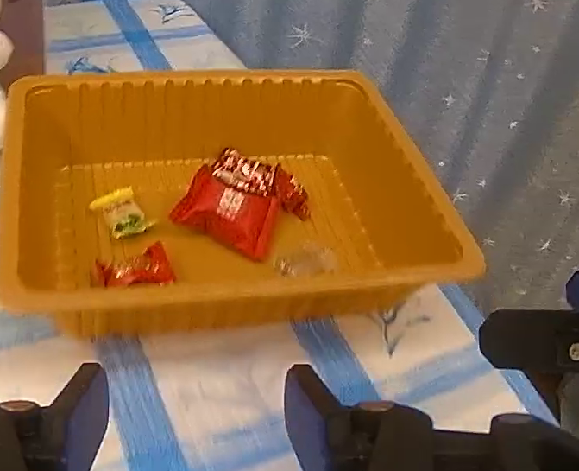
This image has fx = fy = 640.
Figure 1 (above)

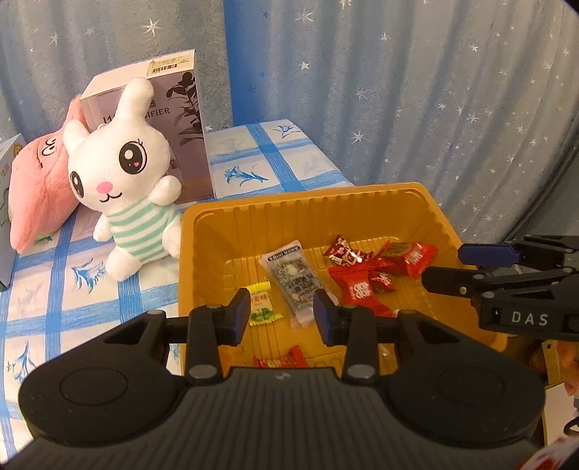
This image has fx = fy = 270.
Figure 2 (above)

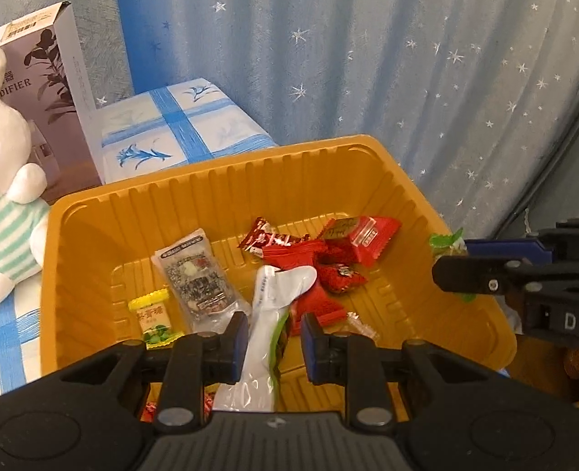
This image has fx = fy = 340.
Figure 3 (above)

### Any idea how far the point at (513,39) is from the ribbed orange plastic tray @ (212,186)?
81.8 cm

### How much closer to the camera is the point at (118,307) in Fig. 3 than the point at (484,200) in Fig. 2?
58.8 cm

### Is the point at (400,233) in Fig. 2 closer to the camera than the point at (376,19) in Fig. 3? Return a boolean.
true

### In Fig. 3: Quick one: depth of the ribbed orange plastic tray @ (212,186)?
25.2 cm

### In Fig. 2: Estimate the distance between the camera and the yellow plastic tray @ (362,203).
28.7 cm

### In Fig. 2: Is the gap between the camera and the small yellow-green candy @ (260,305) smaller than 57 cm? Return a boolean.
true

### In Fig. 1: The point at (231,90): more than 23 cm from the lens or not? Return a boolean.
true

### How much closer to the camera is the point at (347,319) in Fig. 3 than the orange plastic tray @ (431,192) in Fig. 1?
17.5 cm

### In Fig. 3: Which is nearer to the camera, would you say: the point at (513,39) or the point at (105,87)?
the point at (105,87)

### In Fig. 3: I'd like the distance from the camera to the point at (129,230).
24.5 cm

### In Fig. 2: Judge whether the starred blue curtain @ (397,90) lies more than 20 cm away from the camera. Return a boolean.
true

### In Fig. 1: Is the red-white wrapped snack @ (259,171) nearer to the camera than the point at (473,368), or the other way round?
the point at (473,368)

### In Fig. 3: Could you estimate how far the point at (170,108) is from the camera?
42.1 cm

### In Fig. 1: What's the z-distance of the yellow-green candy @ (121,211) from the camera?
42.0 cm

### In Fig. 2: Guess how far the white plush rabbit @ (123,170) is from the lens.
20.9 cm

